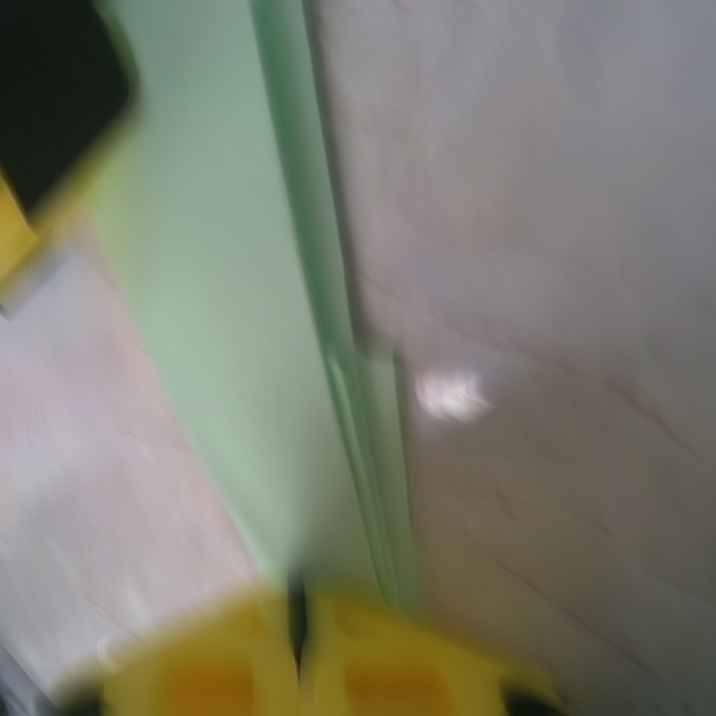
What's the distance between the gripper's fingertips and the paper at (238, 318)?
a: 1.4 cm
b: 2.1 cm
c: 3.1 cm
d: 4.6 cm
d: 4.6 cm
